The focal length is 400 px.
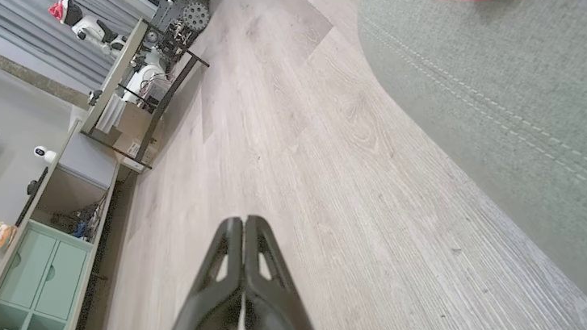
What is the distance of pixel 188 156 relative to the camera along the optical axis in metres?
1.883

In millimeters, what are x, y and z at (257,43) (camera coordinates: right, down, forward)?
(-164, -548, 1830)

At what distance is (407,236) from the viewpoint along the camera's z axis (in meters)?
0.700

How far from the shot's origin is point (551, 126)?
0.703 ft

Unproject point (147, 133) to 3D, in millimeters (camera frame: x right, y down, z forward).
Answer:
(-895, -191, 2401)

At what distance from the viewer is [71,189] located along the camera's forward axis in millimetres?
2168

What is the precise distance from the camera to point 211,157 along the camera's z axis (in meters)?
1.627

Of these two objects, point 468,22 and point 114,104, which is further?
point 114,104

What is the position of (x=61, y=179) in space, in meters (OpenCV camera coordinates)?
(-1.290, 0.084, 2.119)

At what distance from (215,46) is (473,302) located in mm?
2286

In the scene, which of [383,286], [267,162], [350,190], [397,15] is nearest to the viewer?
[397,15]

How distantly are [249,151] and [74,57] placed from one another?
9.273 feet

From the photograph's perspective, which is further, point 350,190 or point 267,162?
point 267,162

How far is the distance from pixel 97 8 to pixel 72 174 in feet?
6.233

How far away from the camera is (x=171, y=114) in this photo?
103.72 inches

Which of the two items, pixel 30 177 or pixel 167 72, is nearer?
pixel 30 177

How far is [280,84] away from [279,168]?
0.403 m

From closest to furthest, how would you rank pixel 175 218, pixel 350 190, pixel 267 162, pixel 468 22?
pixel 468 22 → pixel 350 190 → pixel 267 162 → pixel 175 218

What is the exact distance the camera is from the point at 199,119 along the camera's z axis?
6.707 feet

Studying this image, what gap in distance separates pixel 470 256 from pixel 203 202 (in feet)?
3.477

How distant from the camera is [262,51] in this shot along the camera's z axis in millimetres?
1729

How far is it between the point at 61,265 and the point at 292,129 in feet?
4.178

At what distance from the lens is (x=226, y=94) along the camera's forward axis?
185.9cm
